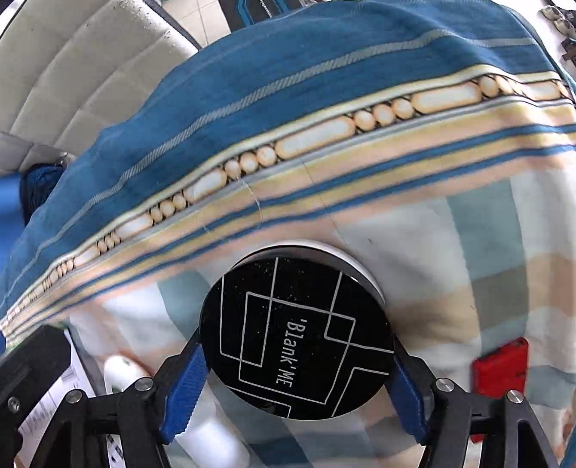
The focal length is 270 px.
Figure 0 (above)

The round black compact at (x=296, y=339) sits 8 cm from the camera.
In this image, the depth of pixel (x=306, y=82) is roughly 9 cm.
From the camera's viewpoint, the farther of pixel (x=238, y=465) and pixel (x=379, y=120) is pixel (x=238, y=465).
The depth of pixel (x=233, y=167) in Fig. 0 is 10 cm.
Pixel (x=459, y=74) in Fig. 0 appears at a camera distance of 7 cm.
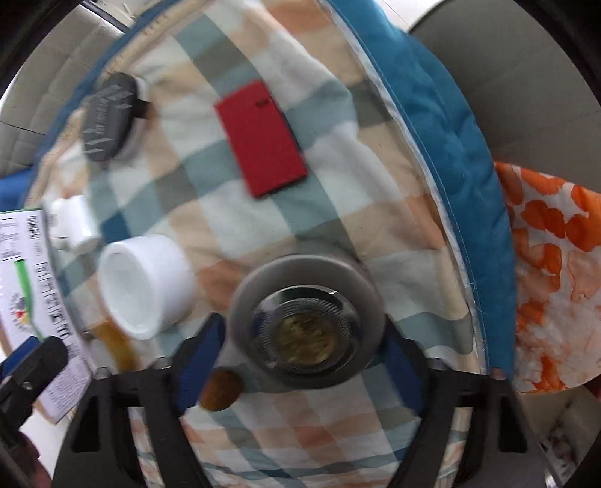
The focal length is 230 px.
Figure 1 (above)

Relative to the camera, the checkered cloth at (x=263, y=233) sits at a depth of 13 cm.
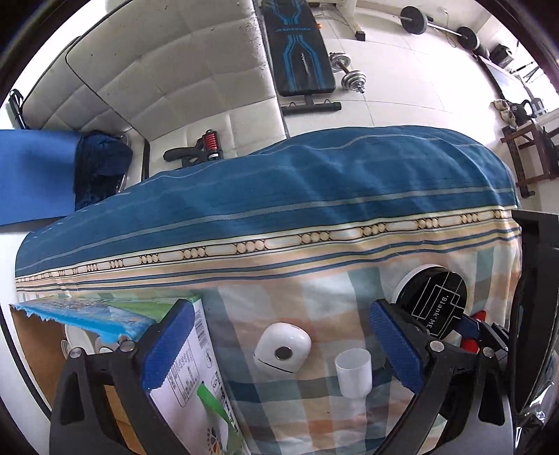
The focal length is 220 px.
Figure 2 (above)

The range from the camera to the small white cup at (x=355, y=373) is 14 cm.
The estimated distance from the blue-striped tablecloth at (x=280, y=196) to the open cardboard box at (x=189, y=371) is 15 cm.
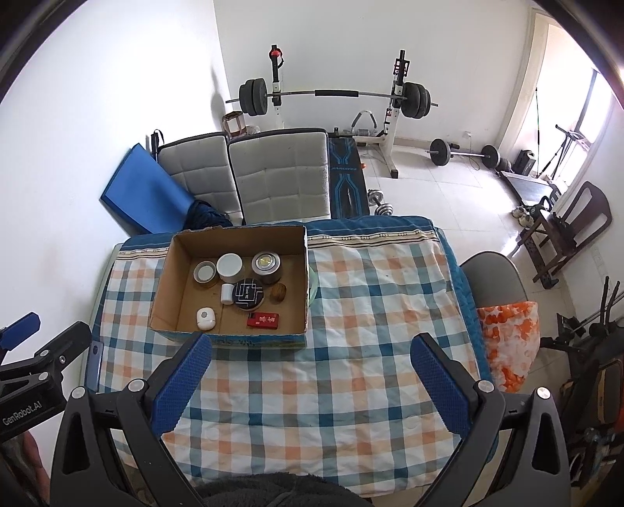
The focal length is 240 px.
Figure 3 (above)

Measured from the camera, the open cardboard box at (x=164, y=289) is 46 cm away.
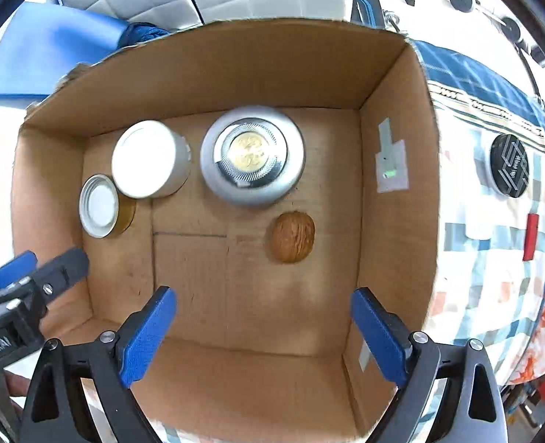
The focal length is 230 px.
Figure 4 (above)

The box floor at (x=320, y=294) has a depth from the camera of 19 cm.
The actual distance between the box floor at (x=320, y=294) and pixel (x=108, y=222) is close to 21 cm.
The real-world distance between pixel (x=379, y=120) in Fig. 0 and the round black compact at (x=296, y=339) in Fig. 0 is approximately 8 cm.
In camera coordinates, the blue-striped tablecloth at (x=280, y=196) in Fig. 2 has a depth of 16 cm.
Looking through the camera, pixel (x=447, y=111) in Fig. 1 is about 9 cm away.
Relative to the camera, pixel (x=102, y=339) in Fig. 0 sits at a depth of 14 cm.
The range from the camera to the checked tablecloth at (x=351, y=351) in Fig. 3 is 47 cm.
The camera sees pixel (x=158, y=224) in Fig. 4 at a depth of 20 cm.
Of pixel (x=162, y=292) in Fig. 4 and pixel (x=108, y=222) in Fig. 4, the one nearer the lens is pixel (x=162, y=292) in Fig. 4.
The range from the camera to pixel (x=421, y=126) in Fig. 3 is 193 cm.
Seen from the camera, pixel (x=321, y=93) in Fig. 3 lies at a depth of 143 cm.
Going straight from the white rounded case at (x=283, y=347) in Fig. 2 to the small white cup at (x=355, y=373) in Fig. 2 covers 7 cm.
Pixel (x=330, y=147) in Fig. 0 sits 9 cm from the camera.
